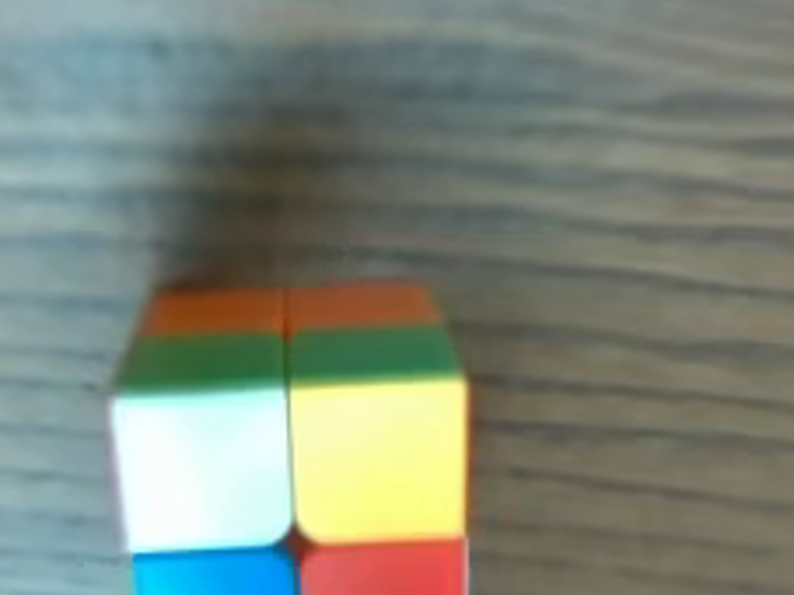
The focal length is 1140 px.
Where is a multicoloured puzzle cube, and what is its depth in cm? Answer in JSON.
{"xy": [288, 390], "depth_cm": 15.4}
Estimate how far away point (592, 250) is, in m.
0.200
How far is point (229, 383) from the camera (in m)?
0.156
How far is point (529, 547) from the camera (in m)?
0.221
